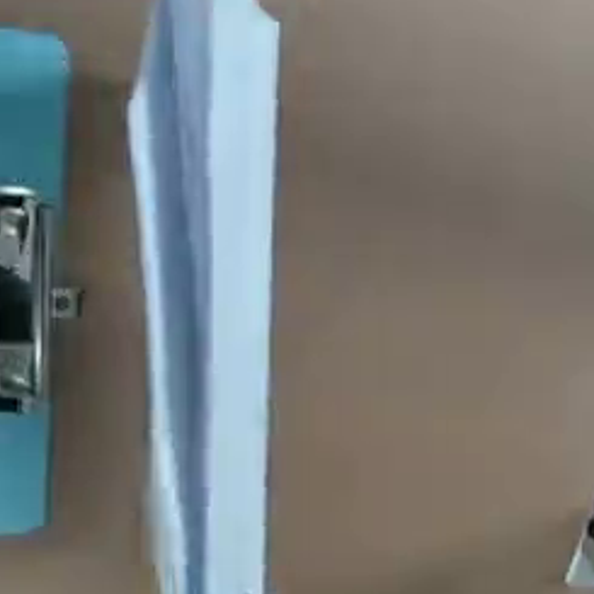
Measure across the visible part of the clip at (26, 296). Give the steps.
True size ~ 9.8 cm
Edges: (24, 413), (28, 190)
Apparent size = sqrt((28 - 24)**2 + (413 - 190)**2) = 223 px
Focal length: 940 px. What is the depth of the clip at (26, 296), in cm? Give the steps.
Depth = focal length * true size / apparent size = 940 * 9.8 / 223 = 41.3 cm
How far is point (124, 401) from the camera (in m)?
0.430
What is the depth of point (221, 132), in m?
0.142
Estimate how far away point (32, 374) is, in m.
0.411
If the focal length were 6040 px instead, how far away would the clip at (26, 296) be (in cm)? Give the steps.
Depth = focal length * true size / apparent size = 6040 * 9.8 / 223 = 265.4 cm
